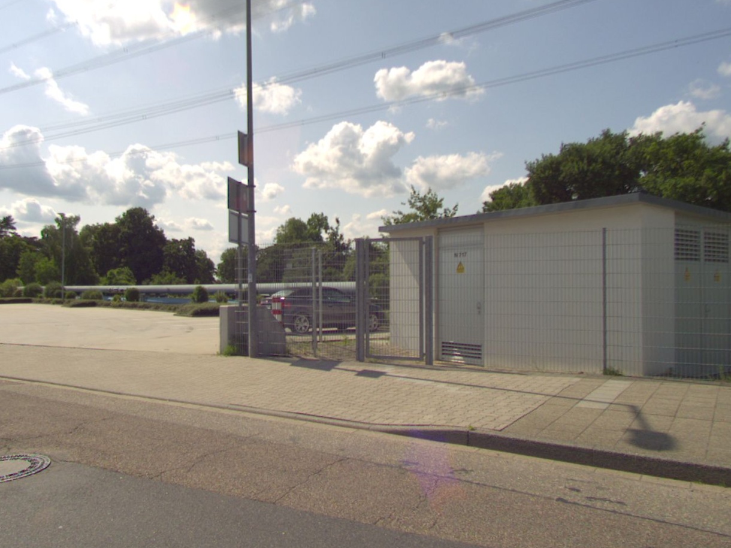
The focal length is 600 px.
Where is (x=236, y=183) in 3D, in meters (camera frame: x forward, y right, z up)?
(11.45, -2.52, 1.72)

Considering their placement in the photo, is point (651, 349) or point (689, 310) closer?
point (651, 349)

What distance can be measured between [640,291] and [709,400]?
11.0ft

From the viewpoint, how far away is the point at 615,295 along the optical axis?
10.0 meters

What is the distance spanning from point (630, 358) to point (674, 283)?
1.56m

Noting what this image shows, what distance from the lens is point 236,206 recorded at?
1141 cm

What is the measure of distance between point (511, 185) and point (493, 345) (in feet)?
230

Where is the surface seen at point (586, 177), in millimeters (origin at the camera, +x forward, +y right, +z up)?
(59575, 20233, 8731)

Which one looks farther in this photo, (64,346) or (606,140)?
(606,140)

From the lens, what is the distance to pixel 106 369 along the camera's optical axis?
9.42 m

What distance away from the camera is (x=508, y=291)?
11509mm

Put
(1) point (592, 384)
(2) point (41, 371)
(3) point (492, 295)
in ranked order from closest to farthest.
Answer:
(1) point (592, 384)
(2) point (41, 371)
(3) point (492, 295)

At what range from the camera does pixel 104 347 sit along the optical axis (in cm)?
1204

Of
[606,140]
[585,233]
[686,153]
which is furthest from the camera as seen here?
[606,140]

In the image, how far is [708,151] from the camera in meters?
56.3

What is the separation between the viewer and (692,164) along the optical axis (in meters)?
57.8

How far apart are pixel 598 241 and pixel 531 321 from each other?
1.80 metres

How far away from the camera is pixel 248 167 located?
1085 centimetres

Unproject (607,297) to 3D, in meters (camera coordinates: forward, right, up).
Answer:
(10.14, 3.77, -0.37)

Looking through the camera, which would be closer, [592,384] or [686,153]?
[592,384]

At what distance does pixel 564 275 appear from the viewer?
1070 centimetres

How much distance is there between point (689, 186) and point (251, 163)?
166 ft

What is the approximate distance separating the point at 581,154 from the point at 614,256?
5447 cm
